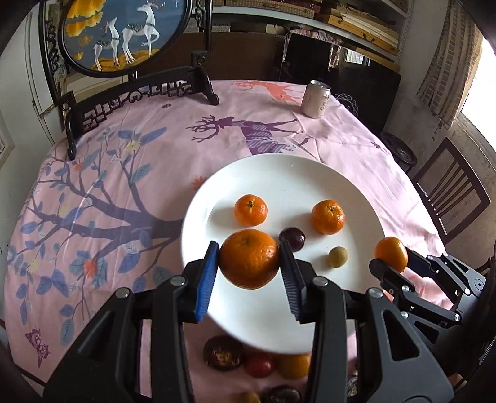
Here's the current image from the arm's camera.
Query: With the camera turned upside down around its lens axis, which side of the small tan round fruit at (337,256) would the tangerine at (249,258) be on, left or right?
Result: right
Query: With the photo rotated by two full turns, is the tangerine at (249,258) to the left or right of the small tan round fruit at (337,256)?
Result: left
